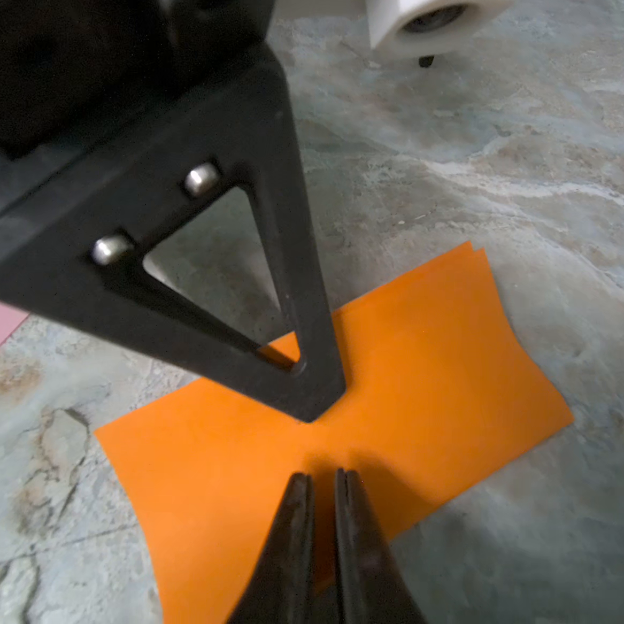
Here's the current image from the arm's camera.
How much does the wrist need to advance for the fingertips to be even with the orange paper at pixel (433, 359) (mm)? around 28 mm
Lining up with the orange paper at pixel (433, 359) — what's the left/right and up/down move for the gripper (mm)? 34 mm right, 24 mm up
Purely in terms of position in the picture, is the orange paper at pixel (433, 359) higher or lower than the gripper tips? higher
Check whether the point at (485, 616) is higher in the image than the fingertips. no
